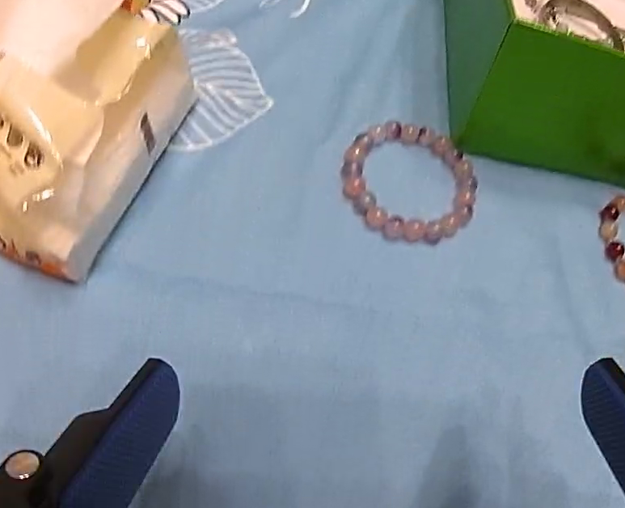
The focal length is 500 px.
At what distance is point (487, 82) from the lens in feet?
0.547

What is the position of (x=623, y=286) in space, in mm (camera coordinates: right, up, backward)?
(131, -16, -181)

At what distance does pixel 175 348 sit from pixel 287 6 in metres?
0.184

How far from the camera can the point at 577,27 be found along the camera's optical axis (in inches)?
10.10

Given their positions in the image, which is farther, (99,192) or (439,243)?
(439,243)

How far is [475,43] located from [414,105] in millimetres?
42

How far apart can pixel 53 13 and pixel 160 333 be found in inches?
4.54

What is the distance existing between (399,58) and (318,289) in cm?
12.8

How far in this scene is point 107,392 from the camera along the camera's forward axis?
0.150m

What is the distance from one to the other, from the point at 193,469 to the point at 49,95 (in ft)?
0.406

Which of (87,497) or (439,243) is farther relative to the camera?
(439,243)

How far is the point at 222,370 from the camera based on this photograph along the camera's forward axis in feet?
0.516

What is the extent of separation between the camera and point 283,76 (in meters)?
0.216

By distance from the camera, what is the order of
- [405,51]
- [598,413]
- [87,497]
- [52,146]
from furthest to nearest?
[405,51] → [52,146] → [598,413] → [87,497]

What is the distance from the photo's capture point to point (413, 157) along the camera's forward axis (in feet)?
0.659

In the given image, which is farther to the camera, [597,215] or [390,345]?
[597,215]

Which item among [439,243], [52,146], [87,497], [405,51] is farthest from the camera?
[405,51]

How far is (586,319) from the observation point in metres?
0.173

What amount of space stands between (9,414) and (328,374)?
0.113m

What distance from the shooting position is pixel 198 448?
0.145 m

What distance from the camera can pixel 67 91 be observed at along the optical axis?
0.139 m

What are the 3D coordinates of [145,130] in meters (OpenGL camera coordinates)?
(-0.059, 0.042, -0.164)

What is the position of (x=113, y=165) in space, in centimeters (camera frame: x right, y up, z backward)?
(-6.8, 2.9, -15.7)
